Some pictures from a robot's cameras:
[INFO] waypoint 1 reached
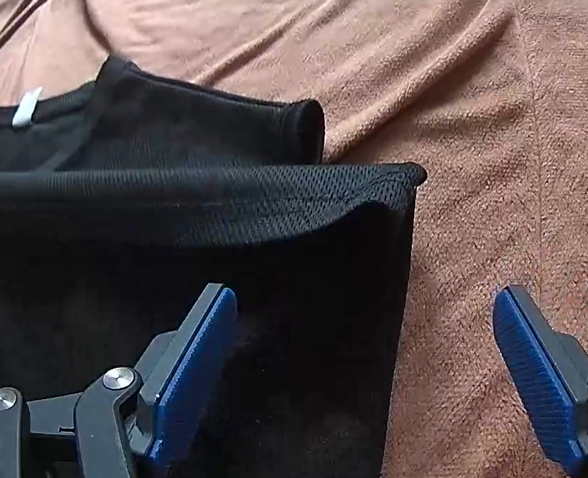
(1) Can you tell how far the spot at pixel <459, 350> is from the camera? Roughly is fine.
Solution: about 13 cm
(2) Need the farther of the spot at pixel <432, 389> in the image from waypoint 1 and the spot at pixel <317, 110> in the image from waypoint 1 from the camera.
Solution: the spot at pixel <317, 110> in the image from waypoint 1
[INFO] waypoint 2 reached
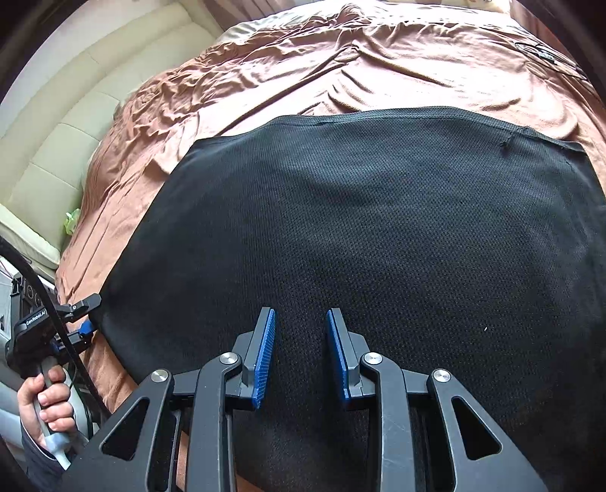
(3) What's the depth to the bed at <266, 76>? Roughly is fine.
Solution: about 35 cm
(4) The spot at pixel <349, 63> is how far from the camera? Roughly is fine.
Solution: about 27 cm
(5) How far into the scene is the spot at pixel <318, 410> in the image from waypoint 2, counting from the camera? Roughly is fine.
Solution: about 10 cm
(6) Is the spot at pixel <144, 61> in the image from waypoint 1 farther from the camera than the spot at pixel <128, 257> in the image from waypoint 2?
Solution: yes
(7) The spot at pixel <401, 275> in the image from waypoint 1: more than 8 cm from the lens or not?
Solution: yes
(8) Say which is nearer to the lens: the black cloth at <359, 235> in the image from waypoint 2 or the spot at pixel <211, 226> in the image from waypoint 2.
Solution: the black cloth at <359, 235> in the image from waypoint 2
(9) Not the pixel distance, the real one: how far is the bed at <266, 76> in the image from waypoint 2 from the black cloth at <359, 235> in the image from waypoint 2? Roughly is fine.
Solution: about 42 cm
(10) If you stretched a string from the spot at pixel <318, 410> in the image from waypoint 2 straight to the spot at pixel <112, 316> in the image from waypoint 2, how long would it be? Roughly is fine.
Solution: about 22 cm
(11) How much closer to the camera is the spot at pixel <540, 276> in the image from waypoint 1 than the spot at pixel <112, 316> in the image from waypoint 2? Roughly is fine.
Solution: 4 cm
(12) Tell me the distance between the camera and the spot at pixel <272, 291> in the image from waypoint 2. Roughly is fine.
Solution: about 14 cm
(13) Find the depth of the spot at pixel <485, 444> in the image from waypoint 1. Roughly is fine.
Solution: about 12 cm
